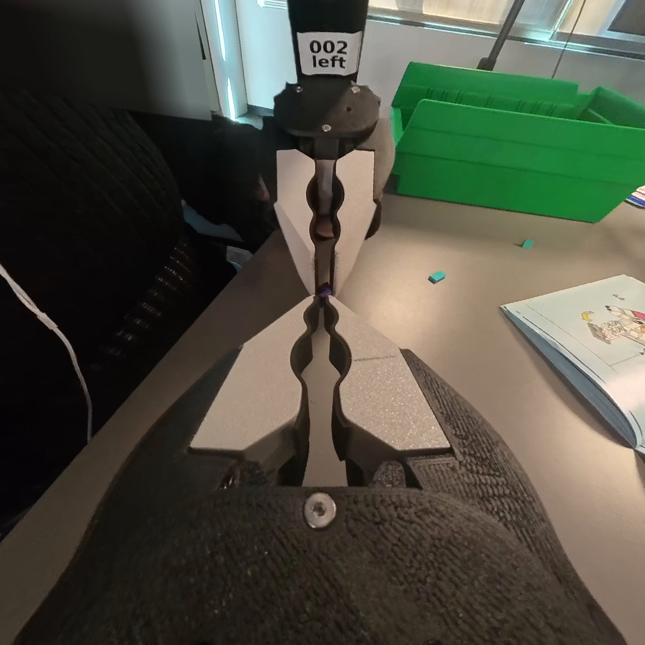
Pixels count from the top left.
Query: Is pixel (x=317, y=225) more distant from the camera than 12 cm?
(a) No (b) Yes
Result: b
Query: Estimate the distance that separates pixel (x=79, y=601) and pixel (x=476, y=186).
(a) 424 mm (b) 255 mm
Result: a
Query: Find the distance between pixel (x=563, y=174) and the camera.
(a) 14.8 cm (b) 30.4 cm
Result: b
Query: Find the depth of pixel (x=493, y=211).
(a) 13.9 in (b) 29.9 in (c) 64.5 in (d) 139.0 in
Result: a
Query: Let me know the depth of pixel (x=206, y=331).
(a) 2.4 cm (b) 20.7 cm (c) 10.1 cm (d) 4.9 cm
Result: b
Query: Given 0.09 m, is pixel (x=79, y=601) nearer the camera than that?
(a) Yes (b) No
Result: a
